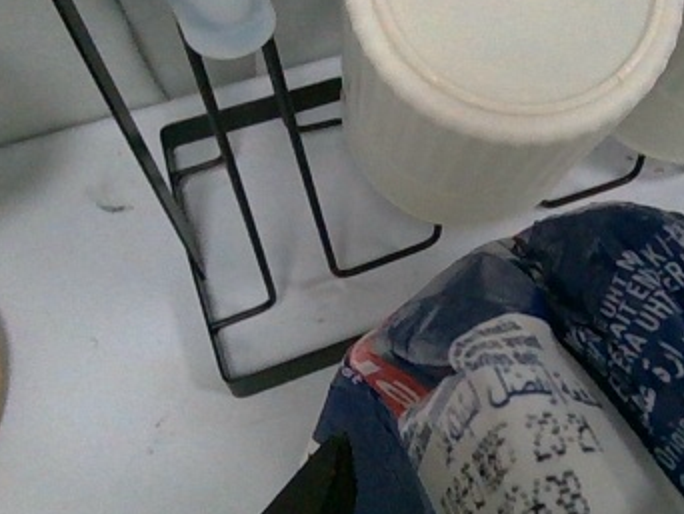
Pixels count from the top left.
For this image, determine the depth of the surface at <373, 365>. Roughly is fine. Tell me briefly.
10cm from the camera.
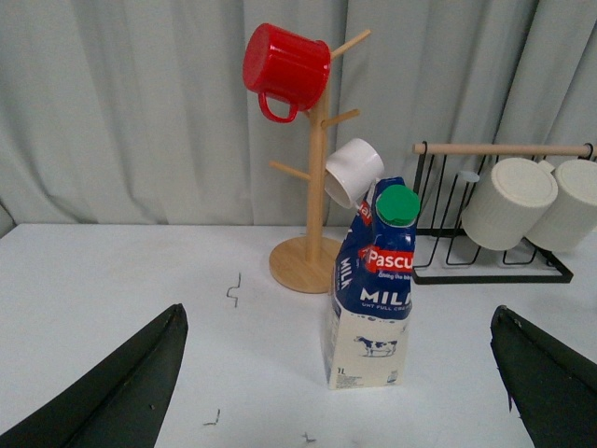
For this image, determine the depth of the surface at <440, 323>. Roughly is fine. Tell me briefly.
45cm from the camera.
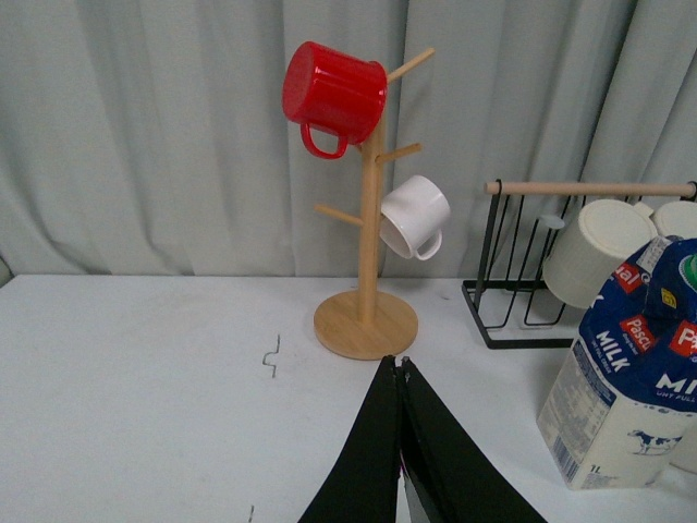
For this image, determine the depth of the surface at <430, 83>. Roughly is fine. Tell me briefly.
46cm from the camera.
